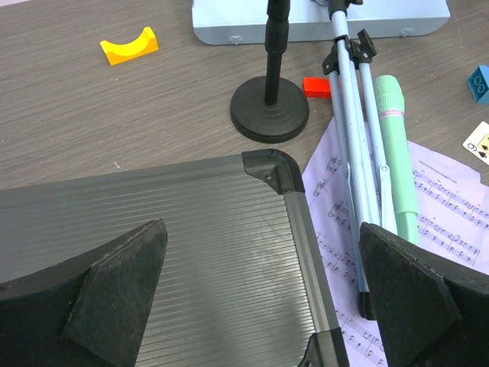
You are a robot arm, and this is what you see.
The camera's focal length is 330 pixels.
What distance lies between the dark grey case at [195, 222] and the tips of the gripper? (in cm) Write numbers in words. Thirteen centimetres
